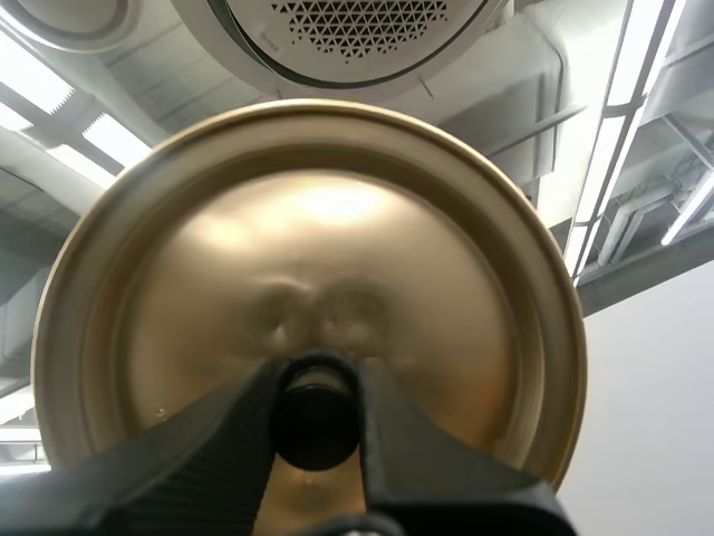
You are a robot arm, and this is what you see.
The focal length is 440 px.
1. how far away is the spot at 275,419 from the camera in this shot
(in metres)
It's 0.116 metres away.
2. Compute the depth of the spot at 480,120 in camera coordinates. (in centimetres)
I'd say 234.2 centimetres.
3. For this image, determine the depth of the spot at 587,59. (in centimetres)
227.2 centimetres from the camera.
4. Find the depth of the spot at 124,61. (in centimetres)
The camera is 189.4 centimetres from the spot at 124,61.
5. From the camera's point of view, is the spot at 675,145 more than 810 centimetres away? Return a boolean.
False
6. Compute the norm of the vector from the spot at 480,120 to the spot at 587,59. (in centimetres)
approx 63.3 centimetres
